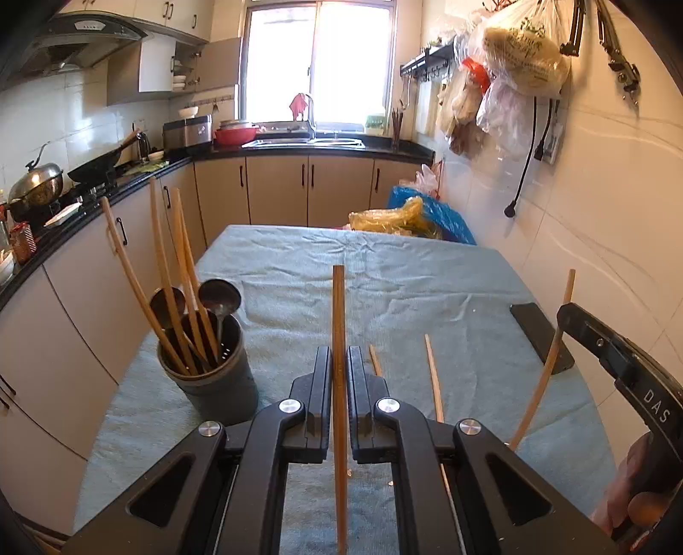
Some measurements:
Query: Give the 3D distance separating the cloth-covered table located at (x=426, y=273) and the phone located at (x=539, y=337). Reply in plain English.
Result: Going straight from the cloth-covered table located at (x=426, y=273) to the phone located at (x=539, y=337) covers 25.4cm.
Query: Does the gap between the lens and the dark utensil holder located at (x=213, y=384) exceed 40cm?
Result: no
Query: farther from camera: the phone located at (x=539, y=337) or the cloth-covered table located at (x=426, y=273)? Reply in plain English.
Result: Given the phone located at (x=539, y=337) and the cloth-covered table located at (x=426, y=273), the farther one from the lens is the cloth-covered table.
